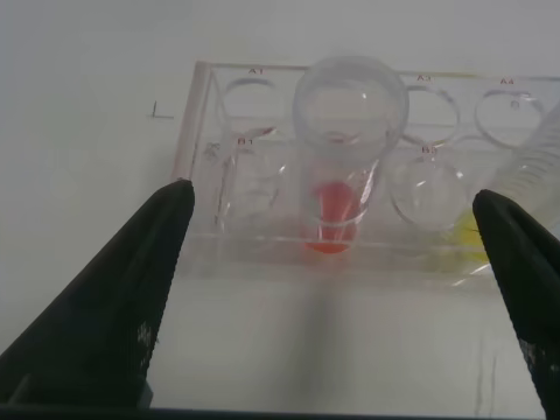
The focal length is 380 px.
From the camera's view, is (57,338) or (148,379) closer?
(57,338)

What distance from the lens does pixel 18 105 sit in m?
0.256

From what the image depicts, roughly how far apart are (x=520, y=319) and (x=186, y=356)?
0.150 meters

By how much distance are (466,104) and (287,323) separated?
0.587 ft

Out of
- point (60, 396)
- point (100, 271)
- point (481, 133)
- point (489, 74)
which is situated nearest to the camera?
point (60, 396)

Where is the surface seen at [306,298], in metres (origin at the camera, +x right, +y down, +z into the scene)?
(0.014, 0.045, 0.195)

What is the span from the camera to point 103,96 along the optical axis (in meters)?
0.255

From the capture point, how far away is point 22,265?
0.212m

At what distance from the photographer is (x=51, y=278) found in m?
0.208

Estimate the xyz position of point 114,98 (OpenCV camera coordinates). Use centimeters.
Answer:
(-10.7, -7.3, 25.3)

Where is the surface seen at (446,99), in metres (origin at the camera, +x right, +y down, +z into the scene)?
(0.109, -0.072, 0.242)

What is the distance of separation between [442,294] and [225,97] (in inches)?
6.97

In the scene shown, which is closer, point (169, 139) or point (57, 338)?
point (57, 338)

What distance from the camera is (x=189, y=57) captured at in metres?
0.264

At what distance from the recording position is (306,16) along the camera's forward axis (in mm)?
275

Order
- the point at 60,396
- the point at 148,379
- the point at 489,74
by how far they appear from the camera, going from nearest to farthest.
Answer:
the point at 60,396 → the point at 148,379 → the point at 489,74

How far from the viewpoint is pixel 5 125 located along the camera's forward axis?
25.0 centimetres

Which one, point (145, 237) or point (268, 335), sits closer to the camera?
point (145, 237)

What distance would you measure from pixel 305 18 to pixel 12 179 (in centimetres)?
21.9

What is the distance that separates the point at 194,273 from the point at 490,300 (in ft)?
0.509

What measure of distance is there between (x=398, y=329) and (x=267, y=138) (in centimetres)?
13.2

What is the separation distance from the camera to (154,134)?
24.0 cm

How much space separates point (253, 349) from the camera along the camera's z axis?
18.7 centimetres
